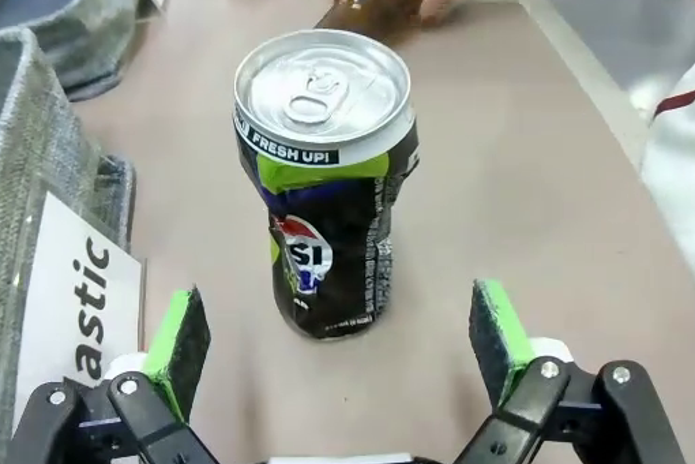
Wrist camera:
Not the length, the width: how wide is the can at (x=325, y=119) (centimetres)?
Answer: ~4.9 cm
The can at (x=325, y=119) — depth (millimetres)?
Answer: ~139 mm
